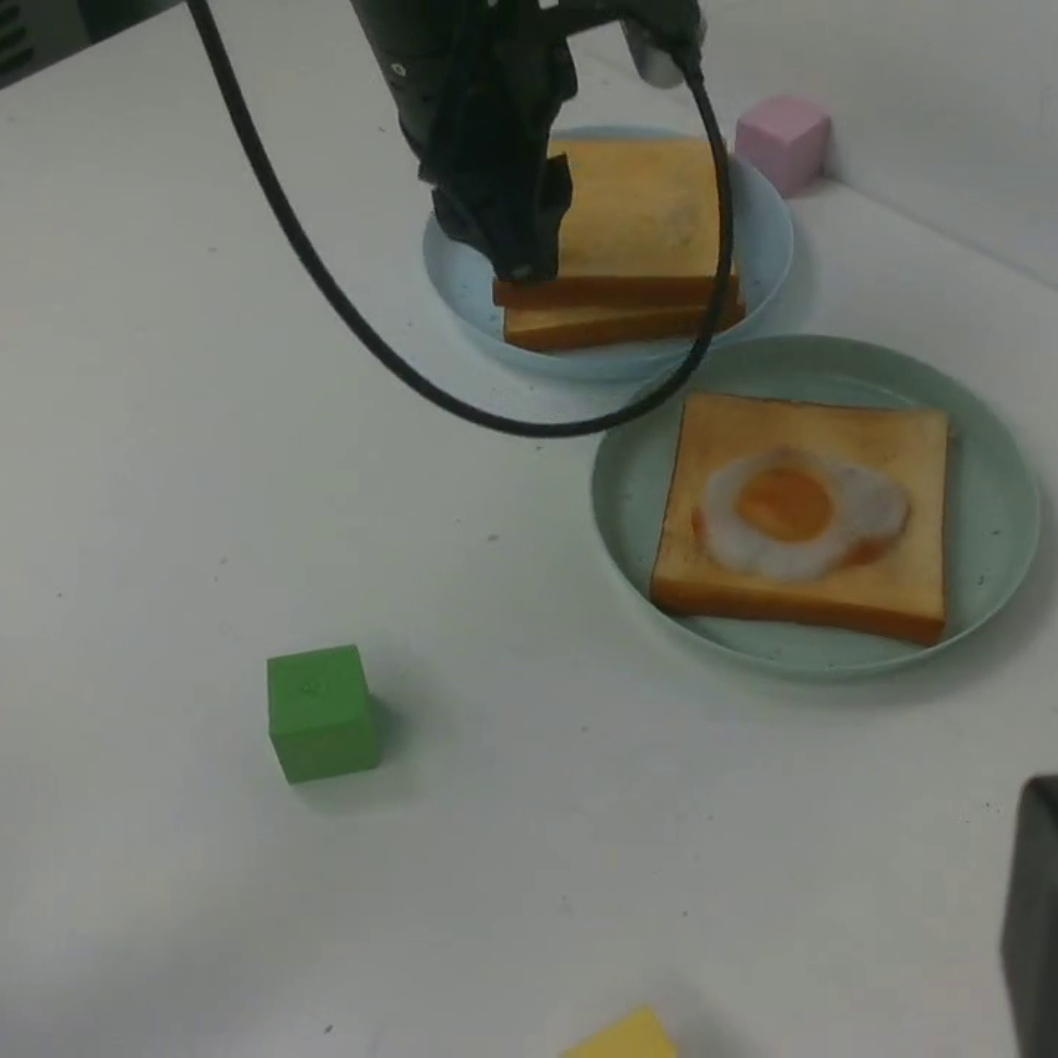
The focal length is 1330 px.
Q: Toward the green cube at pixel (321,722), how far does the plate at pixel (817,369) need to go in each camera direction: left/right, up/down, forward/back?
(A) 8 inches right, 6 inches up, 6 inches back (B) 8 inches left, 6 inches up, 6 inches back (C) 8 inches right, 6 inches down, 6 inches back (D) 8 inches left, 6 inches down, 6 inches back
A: D
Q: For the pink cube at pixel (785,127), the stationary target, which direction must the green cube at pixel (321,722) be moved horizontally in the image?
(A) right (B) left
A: A
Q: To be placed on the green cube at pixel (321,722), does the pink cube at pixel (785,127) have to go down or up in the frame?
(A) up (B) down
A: B
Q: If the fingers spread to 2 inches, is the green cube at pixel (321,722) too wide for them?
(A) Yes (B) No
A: B
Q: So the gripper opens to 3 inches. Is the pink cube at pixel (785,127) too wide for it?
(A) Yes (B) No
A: B
